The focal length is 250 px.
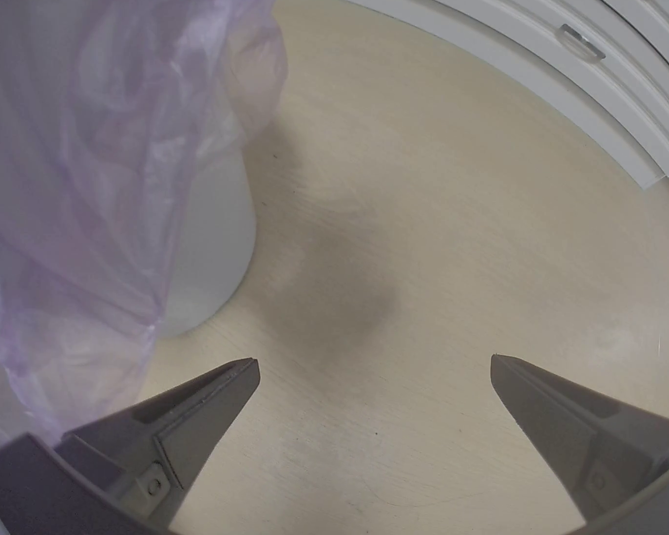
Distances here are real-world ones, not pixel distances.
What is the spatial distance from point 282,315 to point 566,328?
0.32 metres

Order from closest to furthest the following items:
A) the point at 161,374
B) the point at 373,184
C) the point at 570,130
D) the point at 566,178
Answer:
1. the point at 161,374
2. the point at 373,184
3. the point at 566,178
4. the point at 570,130

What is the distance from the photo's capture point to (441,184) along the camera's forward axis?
269 mm

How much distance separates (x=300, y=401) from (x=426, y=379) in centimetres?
10.7

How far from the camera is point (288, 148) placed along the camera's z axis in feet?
0.88

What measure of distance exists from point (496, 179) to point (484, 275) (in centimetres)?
14.6

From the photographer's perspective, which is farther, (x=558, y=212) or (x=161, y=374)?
(x=558, y=212)

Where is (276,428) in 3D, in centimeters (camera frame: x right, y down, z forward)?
(-4.9, 12.9, 18.7)

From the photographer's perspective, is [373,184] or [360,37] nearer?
[373,184]

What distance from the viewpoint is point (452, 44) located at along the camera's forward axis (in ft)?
1.33

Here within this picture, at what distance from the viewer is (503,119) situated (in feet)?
1.08

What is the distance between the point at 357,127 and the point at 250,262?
20.7 cm

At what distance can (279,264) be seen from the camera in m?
0.23

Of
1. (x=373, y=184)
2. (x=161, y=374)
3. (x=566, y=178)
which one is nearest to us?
(x=161, y=374)

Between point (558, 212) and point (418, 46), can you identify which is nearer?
point (558, 212)

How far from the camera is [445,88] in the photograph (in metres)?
0.34

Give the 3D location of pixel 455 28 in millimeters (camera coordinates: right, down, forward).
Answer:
(254, -530, 369)

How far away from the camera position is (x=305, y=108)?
291mm

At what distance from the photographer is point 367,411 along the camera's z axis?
0.639 feet

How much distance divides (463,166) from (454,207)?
2.77 inches

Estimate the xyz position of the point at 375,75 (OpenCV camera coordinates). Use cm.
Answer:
(5.8, -30.3, 32.9)

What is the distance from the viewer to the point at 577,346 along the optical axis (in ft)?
0.71

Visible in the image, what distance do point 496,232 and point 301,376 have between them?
0.26 metres
